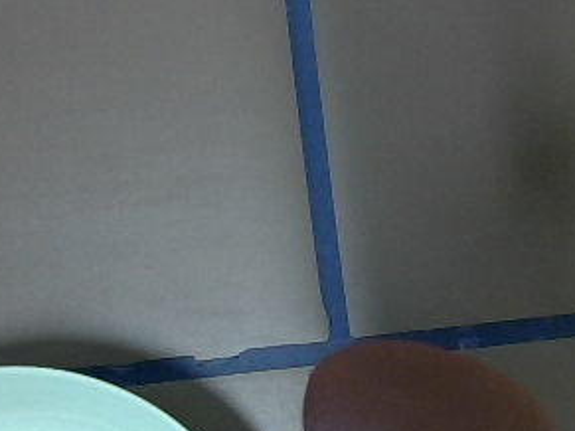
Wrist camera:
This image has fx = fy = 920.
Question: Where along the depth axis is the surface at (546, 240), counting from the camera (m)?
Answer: 0.371 m

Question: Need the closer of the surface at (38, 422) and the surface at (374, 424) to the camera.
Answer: the surface at (374, 424)

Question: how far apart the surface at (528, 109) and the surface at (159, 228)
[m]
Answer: 0.161 m

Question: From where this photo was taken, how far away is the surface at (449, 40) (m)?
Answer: 0.370 m

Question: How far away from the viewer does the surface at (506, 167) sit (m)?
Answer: 0.371 m

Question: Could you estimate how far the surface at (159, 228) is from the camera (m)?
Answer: 0.391 m

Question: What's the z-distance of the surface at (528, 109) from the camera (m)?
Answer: 0.368 m

